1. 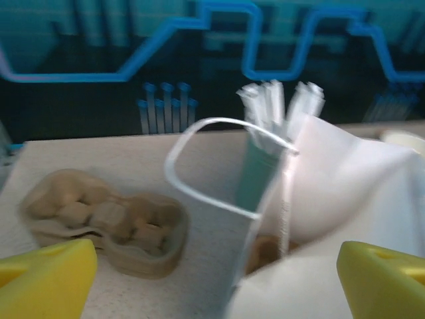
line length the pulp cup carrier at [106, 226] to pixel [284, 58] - 481 millimeters
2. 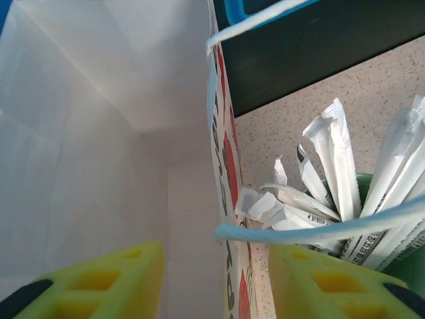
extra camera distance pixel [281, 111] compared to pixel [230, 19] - 134 millimeters
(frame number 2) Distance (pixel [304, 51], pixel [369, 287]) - 322 millimeters
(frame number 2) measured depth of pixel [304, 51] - 325 millimeters
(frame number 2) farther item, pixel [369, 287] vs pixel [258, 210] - pixel [258, 210]
